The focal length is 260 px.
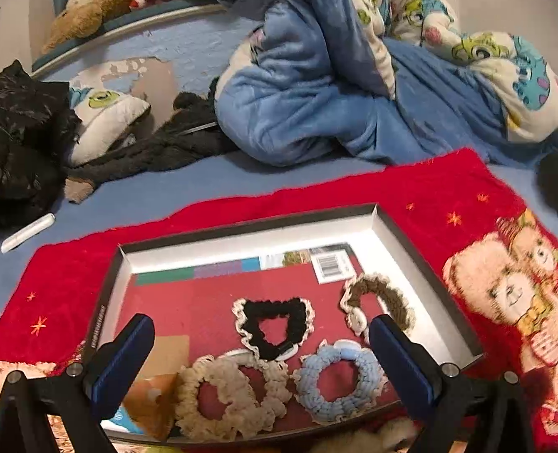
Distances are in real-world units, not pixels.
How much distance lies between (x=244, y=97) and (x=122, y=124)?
19.41 inches

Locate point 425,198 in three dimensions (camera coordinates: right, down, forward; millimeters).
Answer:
(228, -46, 348)

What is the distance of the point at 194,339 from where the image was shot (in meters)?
0.195

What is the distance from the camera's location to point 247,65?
471mm

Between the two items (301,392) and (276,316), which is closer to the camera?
(301,392)

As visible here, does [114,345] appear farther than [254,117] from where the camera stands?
No

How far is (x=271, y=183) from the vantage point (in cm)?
45.6

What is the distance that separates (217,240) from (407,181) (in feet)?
1.056

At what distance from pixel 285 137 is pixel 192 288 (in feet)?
0.993

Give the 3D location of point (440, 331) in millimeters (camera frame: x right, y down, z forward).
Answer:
(147, 91, 182)

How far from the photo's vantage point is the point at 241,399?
13.8cm

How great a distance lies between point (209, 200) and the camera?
0.347 m

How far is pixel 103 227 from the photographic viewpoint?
0.374m

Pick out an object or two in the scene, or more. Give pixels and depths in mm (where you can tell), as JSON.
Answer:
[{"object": "tray", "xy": [422, 295], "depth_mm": 212}, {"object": "smooth cardboard box lid", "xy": [419, 262], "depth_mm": 219}, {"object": "glossy black puffer jacket", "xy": [7, 149]}, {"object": "barcode label", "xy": [333, 265], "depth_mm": 257}, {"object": "fuzzy red fleece blanket", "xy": [447, 187], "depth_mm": 364}]

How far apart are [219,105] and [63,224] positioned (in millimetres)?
415

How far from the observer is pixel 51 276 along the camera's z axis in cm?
25.0

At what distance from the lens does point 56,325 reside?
0.622ft

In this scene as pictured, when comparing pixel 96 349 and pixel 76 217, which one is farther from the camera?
pixel 76 217
